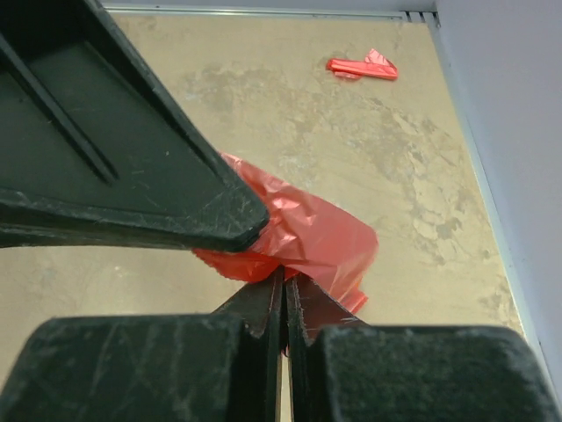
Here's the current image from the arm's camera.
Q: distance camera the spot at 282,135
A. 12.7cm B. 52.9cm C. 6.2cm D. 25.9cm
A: B
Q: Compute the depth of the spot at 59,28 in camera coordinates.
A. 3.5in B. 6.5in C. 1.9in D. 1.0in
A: A
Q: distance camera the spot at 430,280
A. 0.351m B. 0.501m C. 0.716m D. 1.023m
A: B
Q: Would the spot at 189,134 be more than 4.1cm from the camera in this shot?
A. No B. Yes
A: B
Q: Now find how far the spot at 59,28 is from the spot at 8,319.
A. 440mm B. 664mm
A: A
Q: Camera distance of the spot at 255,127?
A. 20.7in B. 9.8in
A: A
